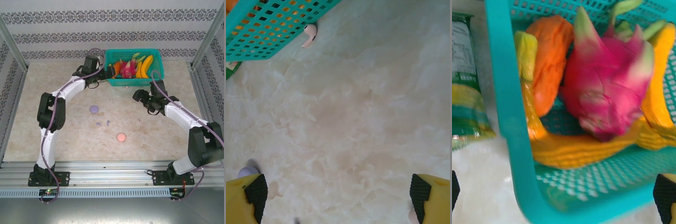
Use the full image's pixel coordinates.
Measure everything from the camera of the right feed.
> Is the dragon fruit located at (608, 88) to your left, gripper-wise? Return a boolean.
false
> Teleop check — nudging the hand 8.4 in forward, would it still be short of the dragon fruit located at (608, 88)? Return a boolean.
false
